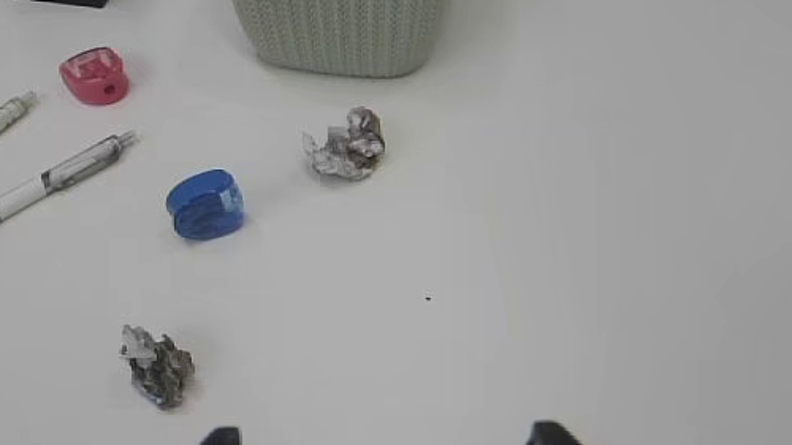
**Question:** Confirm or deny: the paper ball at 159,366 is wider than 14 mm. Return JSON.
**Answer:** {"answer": true}

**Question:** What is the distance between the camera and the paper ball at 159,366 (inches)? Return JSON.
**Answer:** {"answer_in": 14.5}

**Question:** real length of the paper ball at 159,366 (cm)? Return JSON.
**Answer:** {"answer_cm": 3.9}

